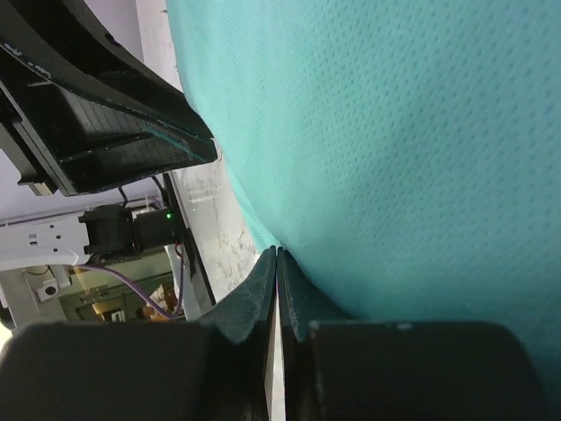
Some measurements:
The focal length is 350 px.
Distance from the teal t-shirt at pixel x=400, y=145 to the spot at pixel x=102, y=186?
18.0 cm.
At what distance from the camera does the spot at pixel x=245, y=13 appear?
11.0 cm.
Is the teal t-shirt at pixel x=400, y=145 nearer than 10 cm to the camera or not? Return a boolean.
True
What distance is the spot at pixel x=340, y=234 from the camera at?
10.0 cm.
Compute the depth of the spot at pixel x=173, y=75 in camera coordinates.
37.7 cm.
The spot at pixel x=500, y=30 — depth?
5.4 cm.
